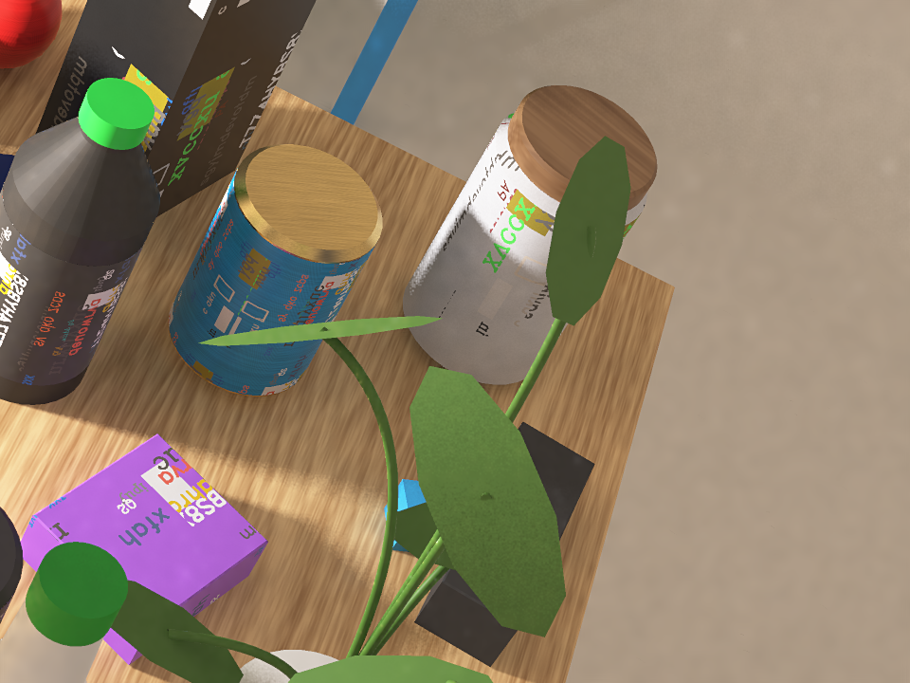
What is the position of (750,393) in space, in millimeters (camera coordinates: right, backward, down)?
(316, -2577, 55)

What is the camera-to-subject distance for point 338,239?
3.671 ft

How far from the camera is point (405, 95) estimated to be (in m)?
2.668

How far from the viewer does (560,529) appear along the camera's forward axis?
3.808 feet

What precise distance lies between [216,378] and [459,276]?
13.4 cm

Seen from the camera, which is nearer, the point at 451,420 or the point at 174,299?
the point at 451,420

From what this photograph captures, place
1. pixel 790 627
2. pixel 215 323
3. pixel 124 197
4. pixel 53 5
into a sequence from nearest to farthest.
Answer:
pixel 124 197
pixel 215 323
pixel 53 5
pixel 790 627

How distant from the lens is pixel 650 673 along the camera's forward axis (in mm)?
2269

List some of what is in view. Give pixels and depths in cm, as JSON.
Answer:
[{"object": "box", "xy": [153, 529], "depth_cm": 107.2}, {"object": "jar", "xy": [514, 232], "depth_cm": 117.5}]

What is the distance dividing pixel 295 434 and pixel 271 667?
0.675 ft

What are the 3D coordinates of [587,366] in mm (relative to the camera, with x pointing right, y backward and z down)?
(71, -1295, 13)

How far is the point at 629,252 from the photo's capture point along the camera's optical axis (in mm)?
2647

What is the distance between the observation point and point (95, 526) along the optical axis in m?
1.061

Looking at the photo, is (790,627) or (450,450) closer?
(450,450)

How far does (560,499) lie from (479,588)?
45.2 centimetres

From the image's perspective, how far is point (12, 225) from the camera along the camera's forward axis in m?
1.057

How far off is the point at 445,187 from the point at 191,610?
0.356 metres

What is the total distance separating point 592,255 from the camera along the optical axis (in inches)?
31.82
